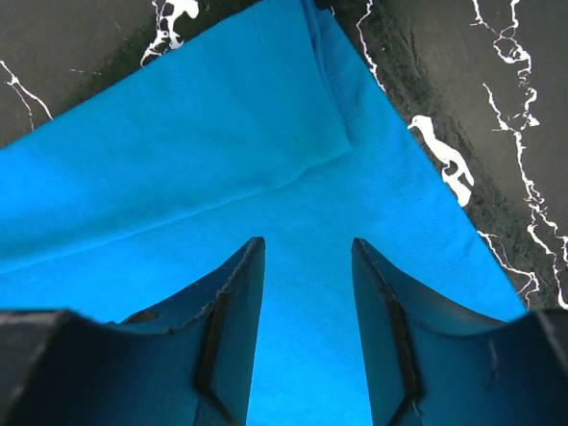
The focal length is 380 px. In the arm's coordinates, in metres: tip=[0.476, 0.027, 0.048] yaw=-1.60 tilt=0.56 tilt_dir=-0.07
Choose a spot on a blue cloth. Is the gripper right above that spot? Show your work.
Blue cloth: at (261, 130)
Spot straight below the gripper: (305, 216)
Offset right in the picture ≈ -0.019 m
Offset up in the picture ≈ 0.043 m
Picture right, in the arm's axes = (cos(yaw), sin(yaw)) = (cos(-1.60), sin(-1.60)) = (-0.029, -1.000)
Picture up, in the arm's axes = (-sin(yaw), cos(yaw)) = (1.000, -0.029)
Move = offset right · picture right + offset up · picture up = -0.019 · (-0.029, -1.000) + 0.043 · (1.000, -0.029) = (0.044, 0.018) m
Target = tip + move = (0.476, 0.027) + (0.044, 0.018) = (0.520, 0.045) m
Distance to move = √(0.044² + 0.018²) = 0.048 m
Lined up (within 0.02 m)? 0.048 ≥ 0.02, so no
